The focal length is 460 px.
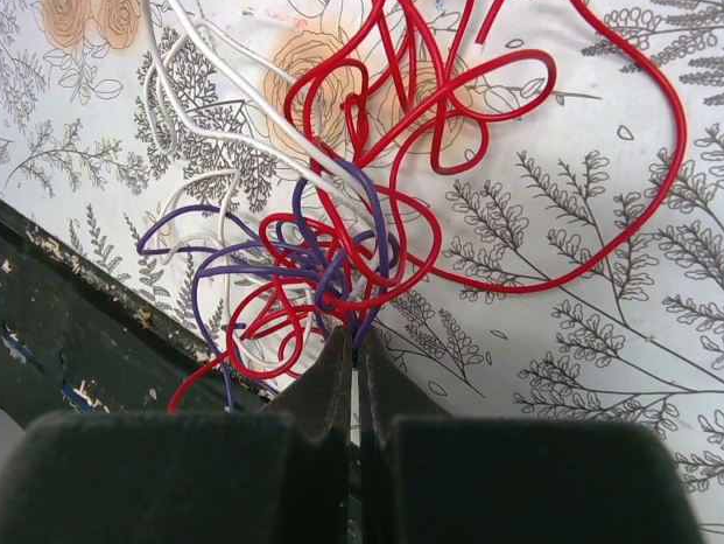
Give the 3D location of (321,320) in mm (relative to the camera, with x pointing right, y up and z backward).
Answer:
(-14, -17, -157)

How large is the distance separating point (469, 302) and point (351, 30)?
3.54 inches

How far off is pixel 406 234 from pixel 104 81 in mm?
161

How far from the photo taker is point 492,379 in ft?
0.440

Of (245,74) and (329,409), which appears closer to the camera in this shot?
(329,409)

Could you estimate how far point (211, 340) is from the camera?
190 mm

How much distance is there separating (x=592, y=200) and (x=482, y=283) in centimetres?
3.6

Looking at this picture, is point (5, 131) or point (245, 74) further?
point (5, 131)

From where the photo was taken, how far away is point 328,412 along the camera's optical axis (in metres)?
0.080

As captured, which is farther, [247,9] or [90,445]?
[247,9]

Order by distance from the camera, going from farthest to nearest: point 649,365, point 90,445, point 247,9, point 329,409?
point 247,9 → point 649,365 → point 329,409 → point 90,445

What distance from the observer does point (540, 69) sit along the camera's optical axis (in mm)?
116

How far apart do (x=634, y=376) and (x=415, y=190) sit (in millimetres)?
77

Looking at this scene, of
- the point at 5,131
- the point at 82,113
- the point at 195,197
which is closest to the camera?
the point at 195,197

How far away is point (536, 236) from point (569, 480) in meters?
0.099

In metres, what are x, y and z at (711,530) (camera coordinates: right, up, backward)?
(0.087, -0.064, -0.112)

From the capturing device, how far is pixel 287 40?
15.2 cm

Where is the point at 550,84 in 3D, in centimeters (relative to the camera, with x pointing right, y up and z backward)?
(4.8, 4.7, -11.5)

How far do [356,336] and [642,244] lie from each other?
0.077m

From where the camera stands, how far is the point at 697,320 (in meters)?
0.107

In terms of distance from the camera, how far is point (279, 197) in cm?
16.4

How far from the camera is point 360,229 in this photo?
0.481ft

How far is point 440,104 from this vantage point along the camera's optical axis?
0.121 m
